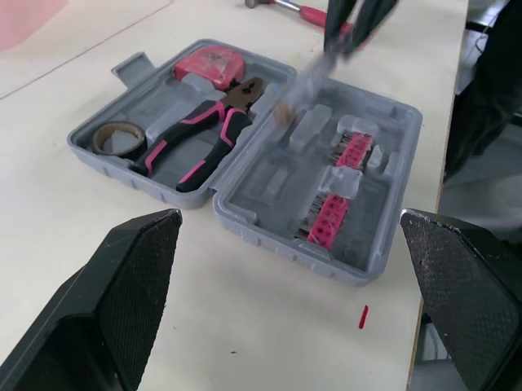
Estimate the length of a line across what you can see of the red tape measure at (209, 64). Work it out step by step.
Real size ~ 6.0 cm
Edges: (185, 58), (243, 74)
Size in pixels = sqrt((243 - 185)**2 + (74 - 58)**2) = 60 px
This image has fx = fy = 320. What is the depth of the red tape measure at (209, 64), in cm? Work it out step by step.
Depth = focal length * real size / size in pixels = 320 * 6.0 / 60 = 32.0 cm
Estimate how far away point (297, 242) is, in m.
0.20
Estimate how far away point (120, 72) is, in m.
0.28
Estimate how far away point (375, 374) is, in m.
0.18
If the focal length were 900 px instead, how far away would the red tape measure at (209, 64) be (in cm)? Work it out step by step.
Depth = focal length * real size / size in pixels = 900 * 6.0 / 60 = 90.0 cm
